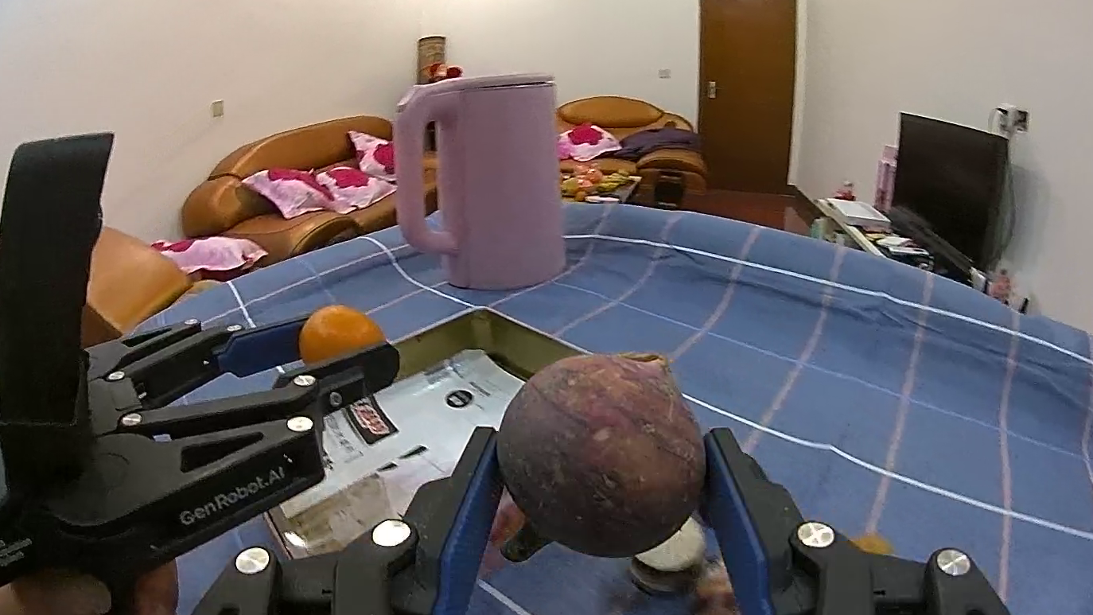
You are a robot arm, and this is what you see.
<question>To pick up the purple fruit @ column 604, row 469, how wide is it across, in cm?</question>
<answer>4.5 cm.</answer>
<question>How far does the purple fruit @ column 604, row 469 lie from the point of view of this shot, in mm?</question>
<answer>91 mm.</answer>
